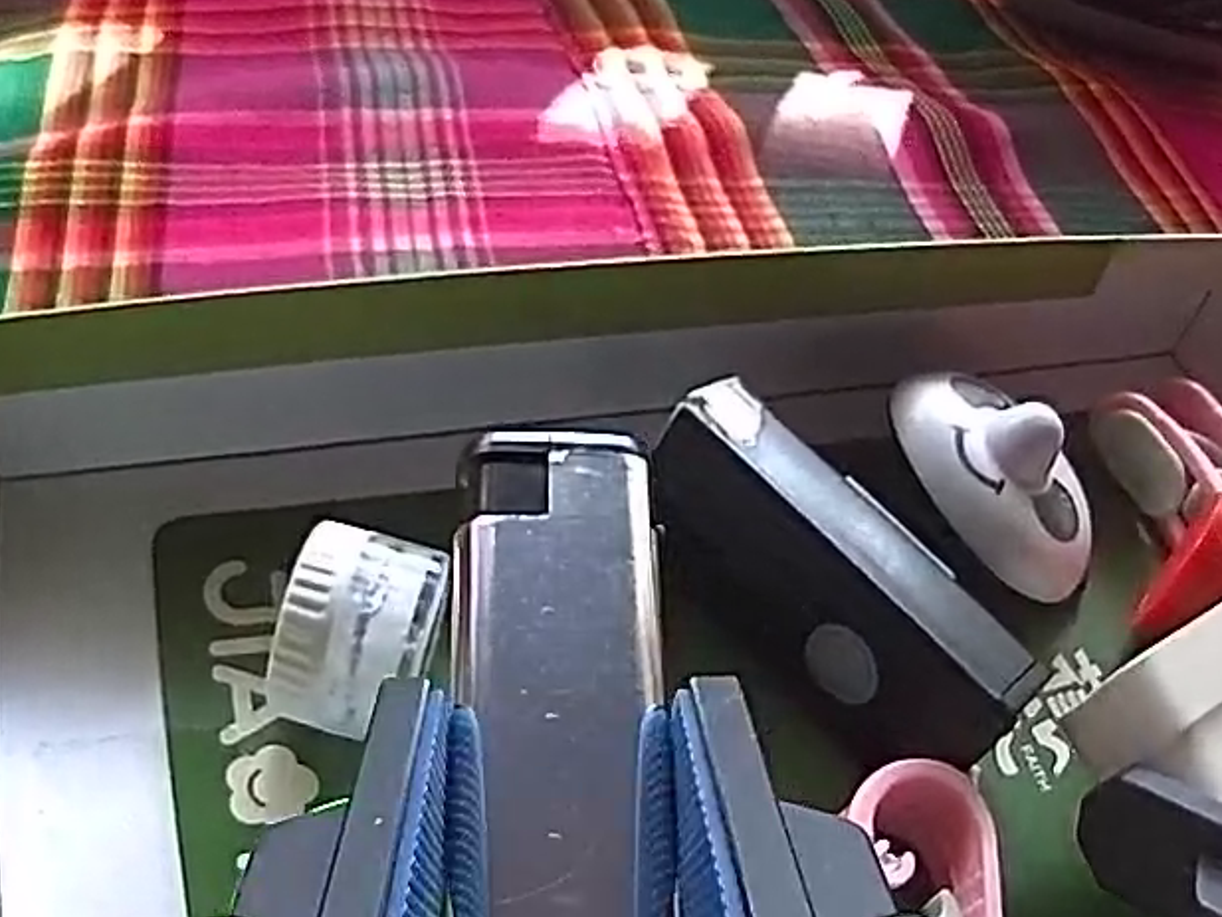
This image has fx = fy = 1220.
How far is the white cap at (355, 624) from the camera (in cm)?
15.6
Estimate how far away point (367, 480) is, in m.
0.19
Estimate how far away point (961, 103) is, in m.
0.31
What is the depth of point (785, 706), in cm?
17.4
